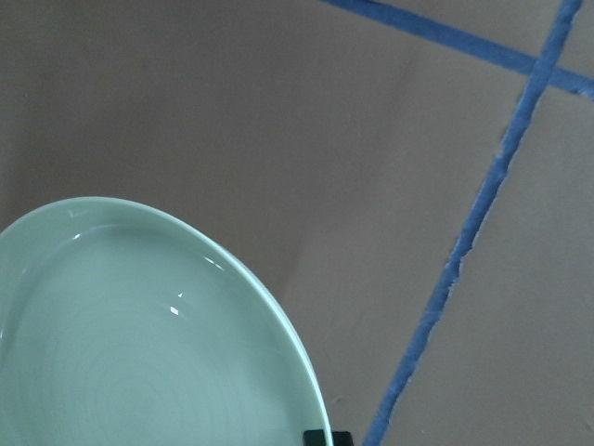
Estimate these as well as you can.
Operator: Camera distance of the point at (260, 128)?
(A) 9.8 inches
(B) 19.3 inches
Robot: A
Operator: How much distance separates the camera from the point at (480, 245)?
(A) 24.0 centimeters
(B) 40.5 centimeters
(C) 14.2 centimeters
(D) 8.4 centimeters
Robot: A
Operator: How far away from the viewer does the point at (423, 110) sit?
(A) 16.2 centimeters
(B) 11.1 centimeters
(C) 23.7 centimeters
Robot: C
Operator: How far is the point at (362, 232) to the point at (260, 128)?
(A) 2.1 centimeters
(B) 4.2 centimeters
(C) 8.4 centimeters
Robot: C
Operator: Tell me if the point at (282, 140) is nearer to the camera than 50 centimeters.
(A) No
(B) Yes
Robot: B
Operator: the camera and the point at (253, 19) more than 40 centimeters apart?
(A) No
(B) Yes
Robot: A
